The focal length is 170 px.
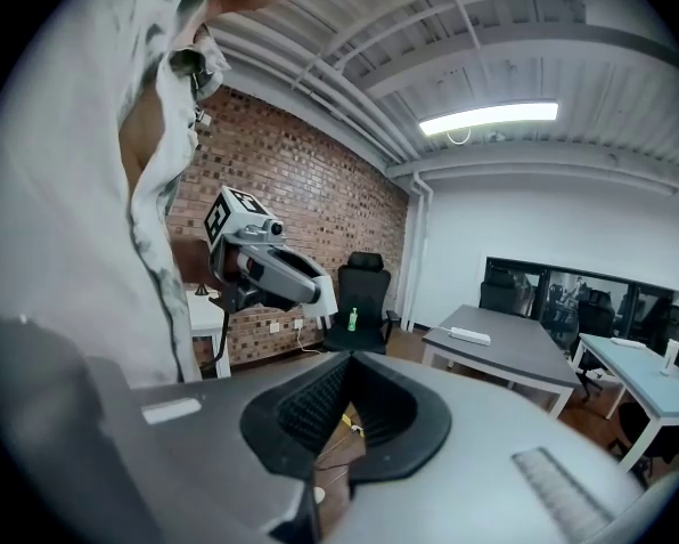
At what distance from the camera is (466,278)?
202.7cm

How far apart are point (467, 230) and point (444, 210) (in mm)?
470

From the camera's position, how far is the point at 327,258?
5.758 feet

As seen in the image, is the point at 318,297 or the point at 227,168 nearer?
the point at 318,297

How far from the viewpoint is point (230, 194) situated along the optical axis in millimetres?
187

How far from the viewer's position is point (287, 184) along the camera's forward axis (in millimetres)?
1337

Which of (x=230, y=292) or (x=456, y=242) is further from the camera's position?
(x=456, y=242)

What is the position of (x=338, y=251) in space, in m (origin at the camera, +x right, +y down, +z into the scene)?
(-0.007, -0.222, 1.846)

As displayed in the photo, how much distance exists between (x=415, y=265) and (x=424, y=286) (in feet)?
1.265

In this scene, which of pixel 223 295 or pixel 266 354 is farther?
pixel 266 354

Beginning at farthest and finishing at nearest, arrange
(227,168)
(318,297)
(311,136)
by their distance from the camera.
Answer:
(311,136)
(227,168)
(318,297)

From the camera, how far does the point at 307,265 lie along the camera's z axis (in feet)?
0.725

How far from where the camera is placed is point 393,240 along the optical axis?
255.5cm

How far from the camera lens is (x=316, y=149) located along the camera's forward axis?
143.8cm

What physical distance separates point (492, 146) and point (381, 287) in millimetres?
2048

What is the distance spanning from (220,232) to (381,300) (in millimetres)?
1481

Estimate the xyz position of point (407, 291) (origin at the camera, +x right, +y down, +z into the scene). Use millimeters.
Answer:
(1036, 301, 2502)

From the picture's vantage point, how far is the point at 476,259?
1926mm

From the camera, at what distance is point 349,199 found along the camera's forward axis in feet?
5.972

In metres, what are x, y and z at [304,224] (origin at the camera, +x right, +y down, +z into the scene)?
(-0.318, -0.434, 1.518)

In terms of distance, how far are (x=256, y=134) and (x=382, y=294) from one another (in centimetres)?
173.0

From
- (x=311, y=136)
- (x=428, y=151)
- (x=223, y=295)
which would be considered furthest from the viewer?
(x=428, y=151)

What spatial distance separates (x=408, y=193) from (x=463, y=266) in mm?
1522
